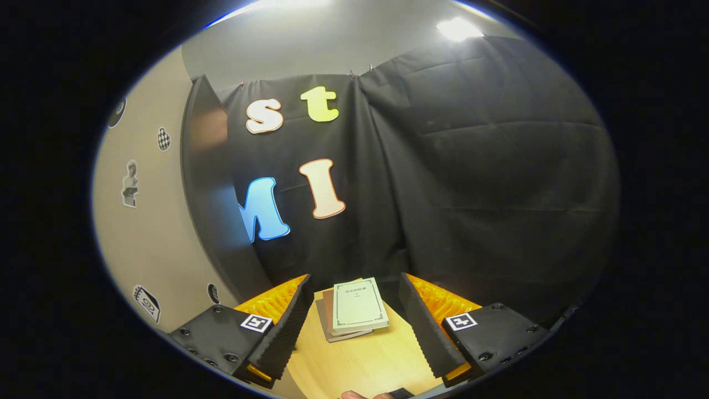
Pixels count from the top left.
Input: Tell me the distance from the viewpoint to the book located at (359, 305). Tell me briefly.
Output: Seen from the camera, the book located at (359, 305) lies at a depth of 49.3 centimeters.
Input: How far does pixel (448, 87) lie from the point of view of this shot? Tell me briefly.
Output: Seen from the camera, pixel (448, 87) lies at a depth of 50.0 centimeters.
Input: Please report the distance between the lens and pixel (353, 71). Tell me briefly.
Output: Pixel (353, 71) has a depth from the camera of 91.0 centimeters.
